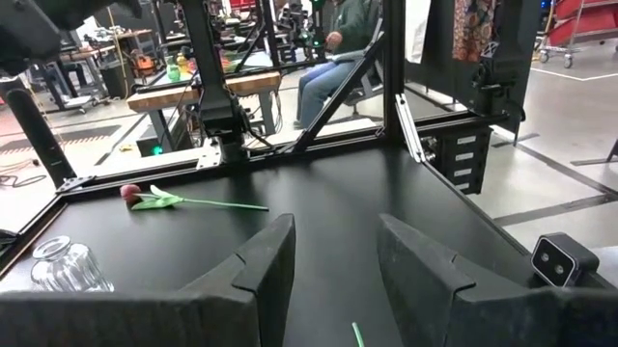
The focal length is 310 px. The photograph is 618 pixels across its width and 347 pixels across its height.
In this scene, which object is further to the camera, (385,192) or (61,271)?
(385,192)

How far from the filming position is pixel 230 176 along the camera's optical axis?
2.169 ft

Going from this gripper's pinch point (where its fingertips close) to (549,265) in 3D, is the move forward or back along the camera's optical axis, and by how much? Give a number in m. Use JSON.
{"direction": "forward", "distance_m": 0.219}

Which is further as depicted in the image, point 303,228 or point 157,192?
point 157,192

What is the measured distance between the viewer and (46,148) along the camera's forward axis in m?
2.21

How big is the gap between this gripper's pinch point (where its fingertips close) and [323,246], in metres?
0.35

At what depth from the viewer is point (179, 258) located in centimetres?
45.8

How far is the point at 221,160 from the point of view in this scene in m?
0.69

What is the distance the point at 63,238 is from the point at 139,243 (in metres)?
0.15

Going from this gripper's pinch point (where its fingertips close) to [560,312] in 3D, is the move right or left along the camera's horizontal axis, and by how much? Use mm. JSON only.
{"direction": "right", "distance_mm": 20}

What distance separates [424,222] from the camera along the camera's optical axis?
18.15 inches

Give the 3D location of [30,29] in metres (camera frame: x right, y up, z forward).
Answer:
(-0.210, 0.110, 0.232)

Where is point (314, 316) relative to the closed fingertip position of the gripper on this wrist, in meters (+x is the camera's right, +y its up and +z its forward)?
(-0.006, -0.138, 0.239)

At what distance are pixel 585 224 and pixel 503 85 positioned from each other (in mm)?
1478

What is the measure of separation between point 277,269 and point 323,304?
316mm

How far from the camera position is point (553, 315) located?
3.9cm

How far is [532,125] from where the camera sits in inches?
108.25

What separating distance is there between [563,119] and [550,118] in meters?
0.09

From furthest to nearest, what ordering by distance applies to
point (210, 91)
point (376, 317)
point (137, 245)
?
point (210, 91) > point (137, 245) > point (376, 317)

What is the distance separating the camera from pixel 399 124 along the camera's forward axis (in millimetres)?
682

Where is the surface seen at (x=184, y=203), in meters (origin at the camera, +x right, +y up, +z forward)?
(-0.239, -0.053, 0.591)

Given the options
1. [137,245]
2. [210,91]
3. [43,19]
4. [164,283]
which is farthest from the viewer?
[210,91]

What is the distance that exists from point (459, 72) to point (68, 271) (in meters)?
3.32

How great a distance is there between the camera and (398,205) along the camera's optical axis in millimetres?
504

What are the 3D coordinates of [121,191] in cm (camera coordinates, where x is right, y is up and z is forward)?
(-38.2, -3.1, 62.4)

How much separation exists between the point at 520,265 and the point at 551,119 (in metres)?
3.18

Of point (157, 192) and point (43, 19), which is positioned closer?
point (43, 19)
